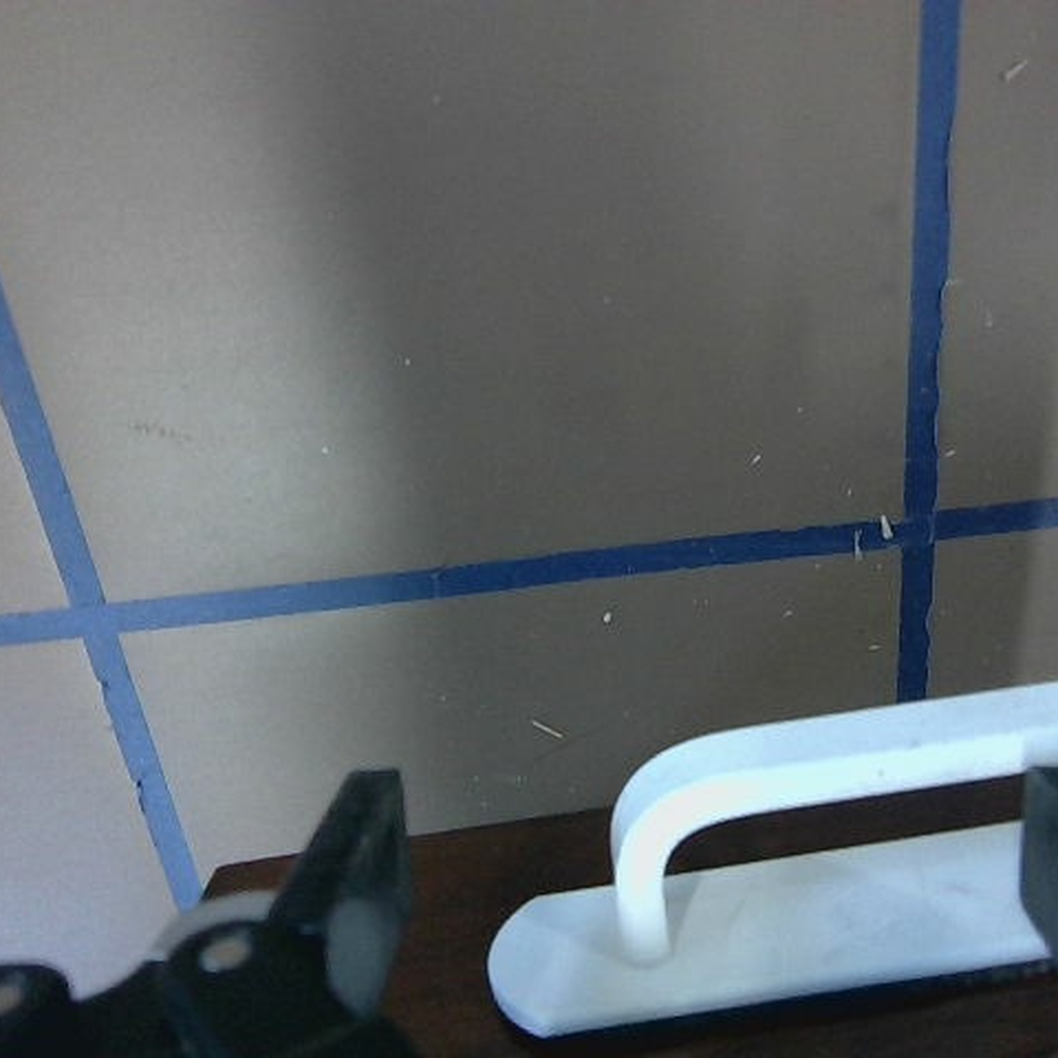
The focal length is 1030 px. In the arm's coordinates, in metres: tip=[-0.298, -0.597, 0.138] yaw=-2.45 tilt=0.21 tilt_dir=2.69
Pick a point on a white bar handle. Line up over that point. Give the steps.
White bar handle: pixel (975, 737)
Spot straight below the gripper: (713, 777)
Offset right in the picture ≈ 0.039 m
Offset up in the picture ≈ 0.007 m
Picture right, in the arm's axes = (cos(yaw), sin(yaw)) = (cos(-2.45), sin(-2.45)) = (-0.770, -0.638)
Picture up, in the arm's axes = (-sin(yaw), cos(yaw)) = (0.638, -0.770)
Move = offset right × picture right + offset up × picture up = 0.039 × (-0.770, -0.638) + 0.007 × (0.638, -0.770) = (-0.026, -0.030) m
New position = tip + move = (-0.298, -0.597) + (-0.026, -0.030) = (-0.324, -0.627) m
Length of the move = √((-0.026)² + (-0.030)²) = 0.040 m
Already lined up (within 0.02 m)? 0.040 ≥ 0.02, so no
